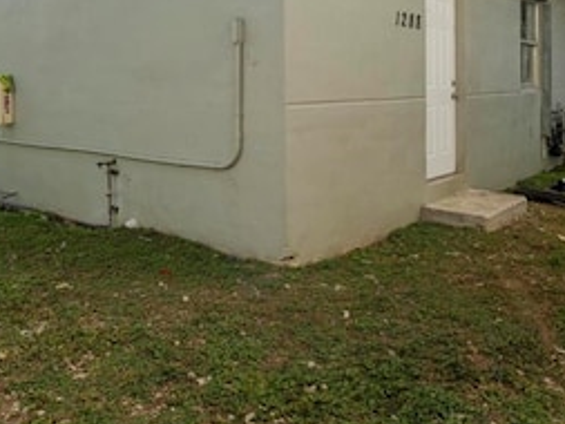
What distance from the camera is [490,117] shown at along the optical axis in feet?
23.2

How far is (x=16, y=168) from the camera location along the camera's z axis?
646cm

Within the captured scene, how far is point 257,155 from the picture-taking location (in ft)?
14.4

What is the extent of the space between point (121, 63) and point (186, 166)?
1.11 meters

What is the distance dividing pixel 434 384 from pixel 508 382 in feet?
1.12

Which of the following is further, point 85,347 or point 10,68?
point 10,68

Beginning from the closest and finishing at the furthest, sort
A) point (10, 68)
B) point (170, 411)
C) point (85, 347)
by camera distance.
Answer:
point (170, 411) → point (85, 347) → point (10, 68)

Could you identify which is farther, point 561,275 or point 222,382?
point 561,275

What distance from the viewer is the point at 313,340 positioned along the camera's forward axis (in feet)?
11.2

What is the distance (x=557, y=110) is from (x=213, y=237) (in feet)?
21.1

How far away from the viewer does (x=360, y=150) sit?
16.3ft

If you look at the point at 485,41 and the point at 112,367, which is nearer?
the point at 112,367

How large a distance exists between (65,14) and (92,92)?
809 millimetres

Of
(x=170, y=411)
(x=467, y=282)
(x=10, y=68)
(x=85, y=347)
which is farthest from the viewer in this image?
(x=10, y=68)

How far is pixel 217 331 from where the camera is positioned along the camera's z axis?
11.4 ft

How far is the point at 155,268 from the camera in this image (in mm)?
4490

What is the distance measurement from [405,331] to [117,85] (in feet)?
10.3

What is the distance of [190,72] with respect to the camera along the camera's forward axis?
467 cm

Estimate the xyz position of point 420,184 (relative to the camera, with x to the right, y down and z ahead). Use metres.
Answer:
(1.24, -0.28, 5.86)

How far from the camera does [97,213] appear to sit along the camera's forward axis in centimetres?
568

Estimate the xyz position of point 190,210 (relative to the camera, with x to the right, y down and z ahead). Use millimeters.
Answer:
(-711, -32, 4937)

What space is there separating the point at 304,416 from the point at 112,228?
3.23 metres

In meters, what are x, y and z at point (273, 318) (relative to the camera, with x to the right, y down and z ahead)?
(-0.06, 0.56, 3.67)
